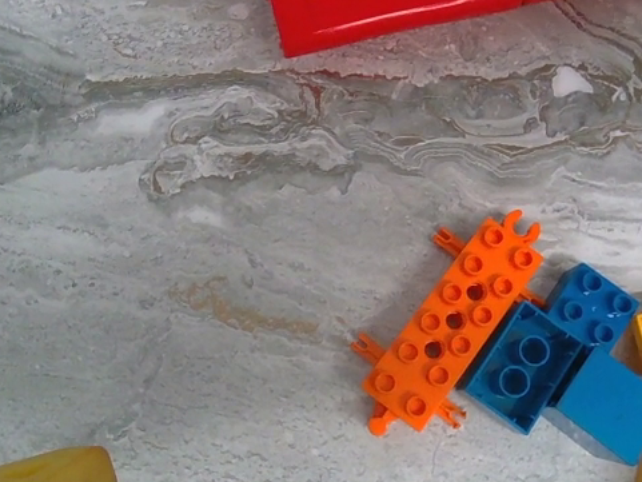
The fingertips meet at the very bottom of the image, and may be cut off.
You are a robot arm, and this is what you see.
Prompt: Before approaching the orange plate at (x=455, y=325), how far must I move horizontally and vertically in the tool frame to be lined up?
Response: right: 3.7 centimetres / down: 4.6 centimetres

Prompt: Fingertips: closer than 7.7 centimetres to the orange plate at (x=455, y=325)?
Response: no

